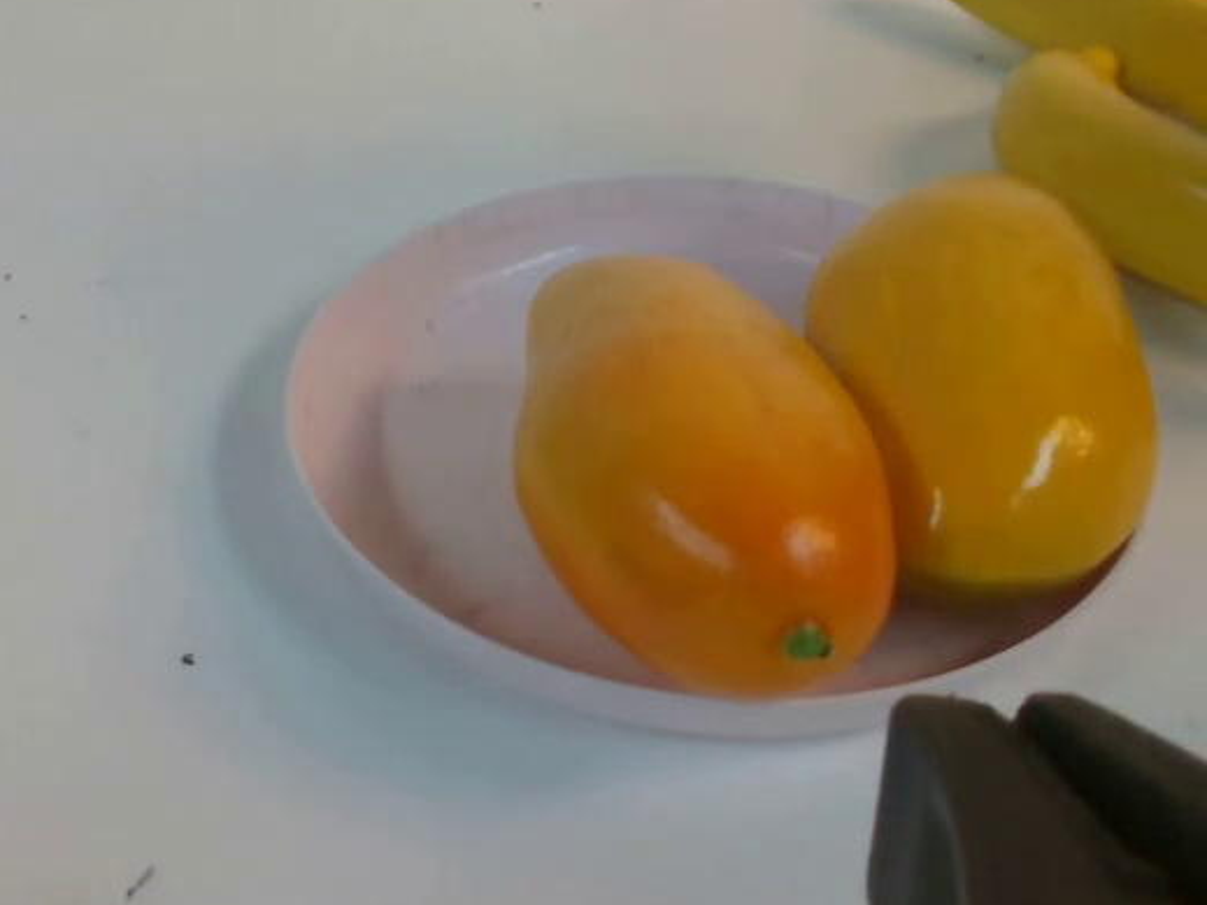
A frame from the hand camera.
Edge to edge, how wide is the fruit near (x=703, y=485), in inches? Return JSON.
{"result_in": 2.5}
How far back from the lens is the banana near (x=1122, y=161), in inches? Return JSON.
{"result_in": 14.4}
